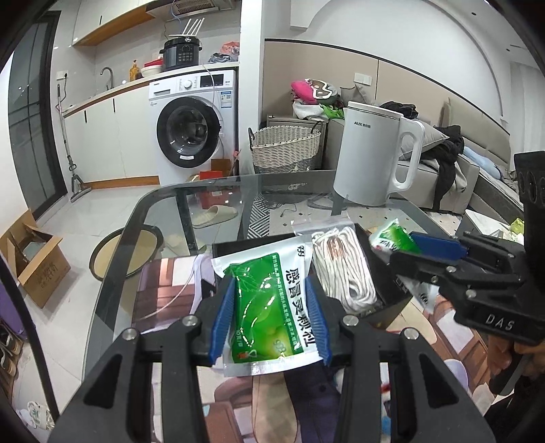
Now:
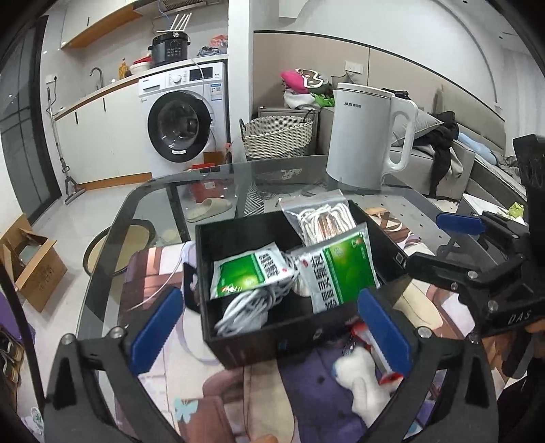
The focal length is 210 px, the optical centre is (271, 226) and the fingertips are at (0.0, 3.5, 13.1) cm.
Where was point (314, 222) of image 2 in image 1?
[324, 244]
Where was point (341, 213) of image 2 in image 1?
[348, 236]
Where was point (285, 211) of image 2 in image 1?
[296, 233]
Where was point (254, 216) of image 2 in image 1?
[266, 237]
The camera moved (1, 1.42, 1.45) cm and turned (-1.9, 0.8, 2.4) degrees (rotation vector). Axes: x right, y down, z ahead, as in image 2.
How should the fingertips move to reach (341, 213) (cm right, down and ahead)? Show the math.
Same point in image 1: (348, 236)
Lens distortion: too large to triangulate
Depth ≈ 21.0 cm
Right of the camera ≈ 7.3 cm
Down from the camera ≈ -1.4 cm
From the fingertips = (right, down, depth) − fingertips = (7.3, -1.4, 21.0) − (0.0, 3.5, 13.1) = (7.3, -4.9, 7.9) cm
Is that point where the fingertips would close? no
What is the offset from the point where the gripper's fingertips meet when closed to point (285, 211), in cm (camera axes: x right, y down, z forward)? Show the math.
Same point in image 1: (296, 233)
Lens distortion: small
Without the rotation = (296, 233) rotated by (1.9, -0.8, -2.4) degrees = (293, 225)
Parallax in y = 225 − 211 = 14 px
Pixels from centre = 225 − 226 = -1 px
Depth = (focal length × move down − pixels from centre × move ahead) / parallax = (210 × 1.42 − (-1) × 1.45) / 14 = (298.2 − (-1.45)) / 14 = 299.65 / 14 = 21.4 cm
Right of the camera = (x − centre x) × depth / focal length = (285 − 271) × 21.4 / 210 = 1.4 cm
Down from the camera = (y − centre y) × depth / focal length = (211 − 226) × 21.4 / 210 = -1.5 cm
From the fingertips = (right, down, depth) − fingertips = (1.4, -1.5, 21.4) − (0.0, 3.5, 13.1) = (1.4, -5.0, 8.3) cm
Is that point where the fingertips would close? no
